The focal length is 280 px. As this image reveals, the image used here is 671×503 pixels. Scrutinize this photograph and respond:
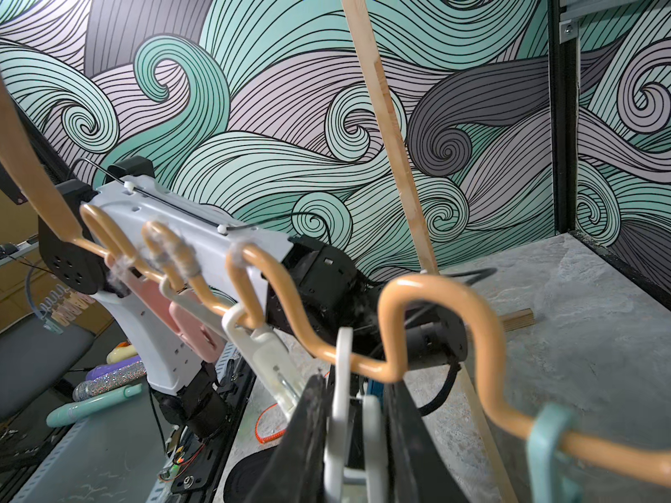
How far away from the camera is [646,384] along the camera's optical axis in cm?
32.7

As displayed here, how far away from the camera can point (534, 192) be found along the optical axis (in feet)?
1.970

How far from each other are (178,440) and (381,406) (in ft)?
2.019

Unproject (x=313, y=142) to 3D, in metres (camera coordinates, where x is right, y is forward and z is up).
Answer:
(-0.045, 0.600, 0.215)

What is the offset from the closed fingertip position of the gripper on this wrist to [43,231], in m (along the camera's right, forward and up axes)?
(-0.276, 0.181, 0.067)

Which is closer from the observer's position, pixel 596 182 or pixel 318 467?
pixel 318 467

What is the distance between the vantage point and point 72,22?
548 millimetres

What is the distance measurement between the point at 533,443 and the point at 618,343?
0.442 m

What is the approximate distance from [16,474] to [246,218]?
740 millimetres

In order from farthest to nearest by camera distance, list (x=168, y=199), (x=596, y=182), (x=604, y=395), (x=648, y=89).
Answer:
1. (x=596, y=182)
2. (x=648, y=89)
3. (x=604, y=395)
4. (x=168, y=199)

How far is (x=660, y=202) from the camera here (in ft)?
1.285

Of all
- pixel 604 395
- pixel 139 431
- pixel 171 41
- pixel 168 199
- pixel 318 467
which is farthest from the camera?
pixel 139 431

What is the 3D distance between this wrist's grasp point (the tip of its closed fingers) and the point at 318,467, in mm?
26

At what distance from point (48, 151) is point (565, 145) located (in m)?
1.095

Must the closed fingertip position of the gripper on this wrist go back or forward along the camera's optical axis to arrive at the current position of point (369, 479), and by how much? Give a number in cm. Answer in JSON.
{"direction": "back", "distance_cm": 2.1}

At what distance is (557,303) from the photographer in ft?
1.535

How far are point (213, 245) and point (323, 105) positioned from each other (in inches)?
16.73

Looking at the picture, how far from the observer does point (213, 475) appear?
1.546 feet

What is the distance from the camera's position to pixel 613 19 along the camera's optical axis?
387mm

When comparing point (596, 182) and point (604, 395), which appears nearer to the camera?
point (604, 395)

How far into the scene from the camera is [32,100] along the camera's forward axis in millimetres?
620

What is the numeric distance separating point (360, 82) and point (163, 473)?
0.752 metres

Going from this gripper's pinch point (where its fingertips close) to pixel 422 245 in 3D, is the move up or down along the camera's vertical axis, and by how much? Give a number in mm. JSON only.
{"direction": "up", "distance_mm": 58}

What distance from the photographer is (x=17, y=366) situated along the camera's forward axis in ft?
3.545

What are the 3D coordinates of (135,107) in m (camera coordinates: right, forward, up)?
(-0.413, 0.605, 0.279)

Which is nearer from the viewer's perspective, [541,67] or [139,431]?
[541,67]

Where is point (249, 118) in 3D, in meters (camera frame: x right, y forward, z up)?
(-0.176, 0.592, 0.257)
